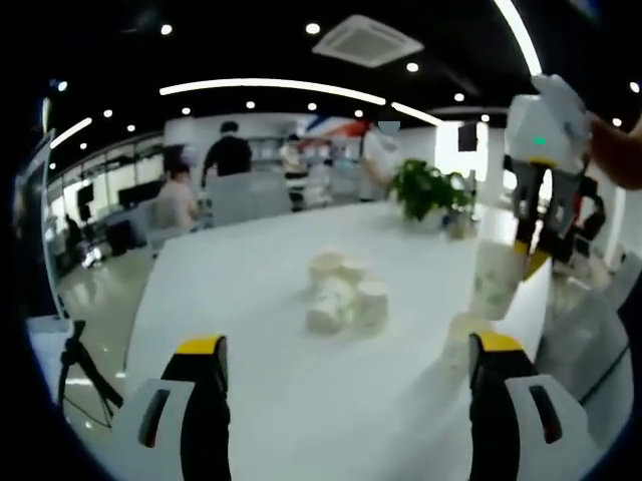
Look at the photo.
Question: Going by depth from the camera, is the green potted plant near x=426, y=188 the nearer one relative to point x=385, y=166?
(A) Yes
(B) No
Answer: (A) Yes

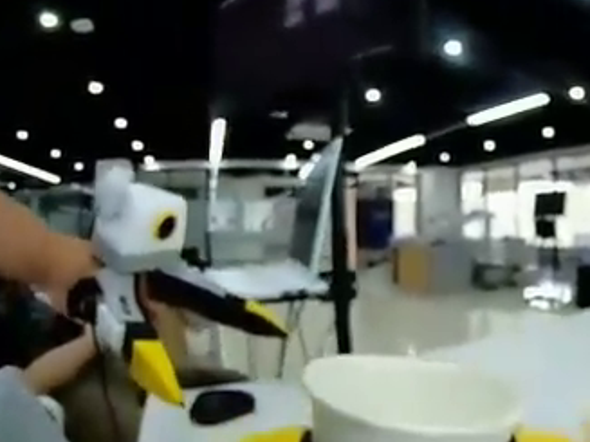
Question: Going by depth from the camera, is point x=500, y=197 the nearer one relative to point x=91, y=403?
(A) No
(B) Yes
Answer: (A) No

